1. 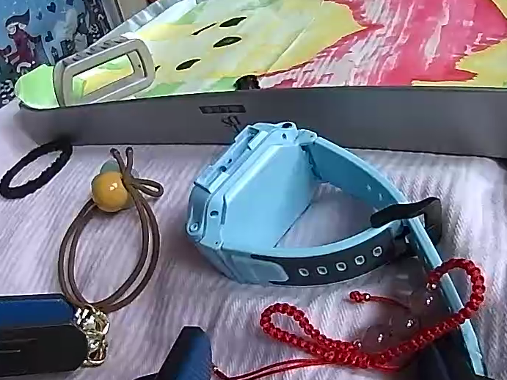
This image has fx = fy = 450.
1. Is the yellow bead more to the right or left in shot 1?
Left
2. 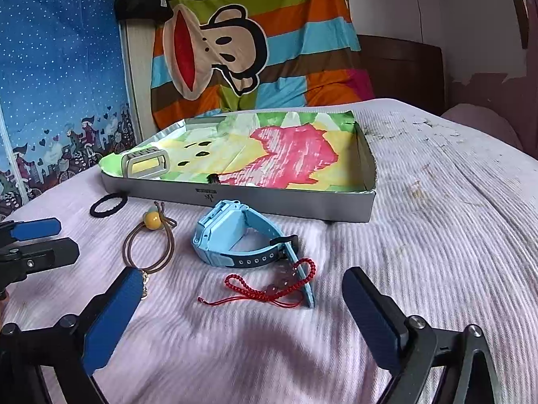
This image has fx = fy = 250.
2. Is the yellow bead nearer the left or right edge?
Left
